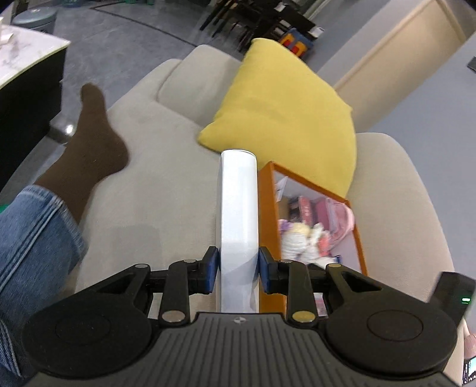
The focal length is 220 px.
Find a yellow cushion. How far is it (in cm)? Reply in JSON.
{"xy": [286, 113], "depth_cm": 49.7}
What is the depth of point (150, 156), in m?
0.40
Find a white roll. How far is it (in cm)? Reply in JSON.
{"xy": [239, 205], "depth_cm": 14.0}
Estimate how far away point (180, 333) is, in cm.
5.2
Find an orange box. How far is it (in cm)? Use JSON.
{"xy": [268, 214], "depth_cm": 30.5}
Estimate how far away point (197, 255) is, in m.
0.34
